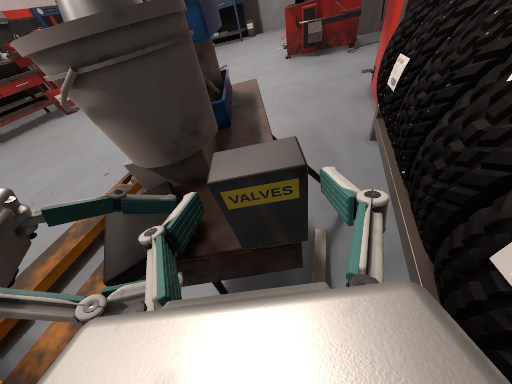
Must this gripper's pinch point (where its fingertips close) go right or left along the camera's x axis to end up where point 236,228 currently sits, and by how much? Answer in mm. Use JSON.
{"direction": "left", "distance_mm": 25}

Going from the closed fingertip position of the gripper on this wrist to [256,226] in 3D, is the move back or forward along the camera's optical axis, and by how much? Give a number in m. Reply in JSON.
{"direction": "forward", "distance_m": 0.039}

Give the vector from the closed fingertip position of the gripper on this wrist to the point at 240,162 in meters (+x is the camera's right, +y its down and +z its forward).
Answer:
(-0.017, -0.031, 0.000)

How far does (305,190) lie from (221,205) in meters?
0.083

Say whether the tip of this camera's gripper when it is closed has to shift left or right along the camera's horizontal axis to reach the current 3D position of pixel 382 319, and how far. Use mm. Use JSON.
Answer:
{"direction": "right", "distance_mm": 25}

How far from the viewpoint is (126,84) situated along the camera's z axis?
0.215 meters

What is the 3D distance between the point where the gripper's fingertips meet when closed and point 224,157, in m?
0.052

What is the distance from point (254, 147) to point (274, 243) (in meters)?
0.129

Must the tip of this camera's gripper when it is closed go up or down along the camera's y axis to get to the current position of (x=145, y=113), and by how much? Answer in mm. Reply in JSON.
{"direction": "up", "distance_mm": 107}

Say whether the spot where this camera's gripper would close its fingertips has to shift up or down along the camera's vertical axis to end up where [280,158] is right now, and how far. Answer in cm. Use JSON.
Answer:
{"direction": "up", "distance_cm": 3.3}

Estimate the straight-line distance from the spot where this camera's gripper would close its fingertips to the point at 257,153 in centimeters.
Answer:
4.0

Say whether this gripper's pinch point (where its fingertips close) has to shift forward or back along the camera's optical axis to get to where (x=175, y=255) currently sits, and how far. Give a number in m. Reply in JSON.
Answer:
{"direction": "back", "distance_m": 0.036}

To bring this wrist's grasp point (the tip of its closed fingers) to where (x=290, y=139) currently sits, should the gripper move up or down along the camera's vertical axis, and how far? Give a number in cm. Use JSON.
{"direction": "up", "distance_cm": 5.5}

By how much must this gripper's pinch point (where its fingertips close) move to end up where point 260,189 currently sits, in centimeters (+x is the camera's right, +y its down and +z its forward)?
(0.2, -0.5, -0.3)

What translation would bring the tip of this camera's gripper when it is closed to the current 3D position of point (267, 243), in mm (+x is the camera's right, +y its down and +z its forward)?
(12, 64, 69)

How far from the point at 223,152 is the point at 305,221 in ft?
0.388

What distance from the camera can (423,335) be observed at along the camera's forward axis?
36 millimetres

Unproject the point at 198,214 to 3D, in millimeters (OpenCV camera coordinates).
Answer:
(-55, 21, 176)

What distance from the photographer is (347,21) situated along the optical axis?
218.5 cm

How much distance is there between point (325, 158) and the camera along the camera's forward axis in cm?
98.6
